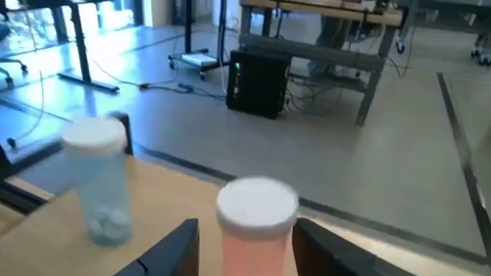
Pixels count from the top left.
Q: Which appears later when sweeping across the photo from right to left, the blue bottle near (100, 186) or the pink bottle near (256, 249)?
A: The blue bottle
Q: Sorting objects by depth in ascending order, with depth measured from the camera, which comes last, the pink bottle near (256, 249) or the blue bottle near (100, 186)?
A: The blue bottle
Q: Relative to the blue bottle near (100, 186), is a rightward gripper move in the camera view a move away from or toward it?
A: Away from
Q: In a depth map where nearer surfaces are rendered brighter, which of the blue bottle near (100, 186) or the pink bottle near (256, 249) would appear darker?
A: The blue bottle
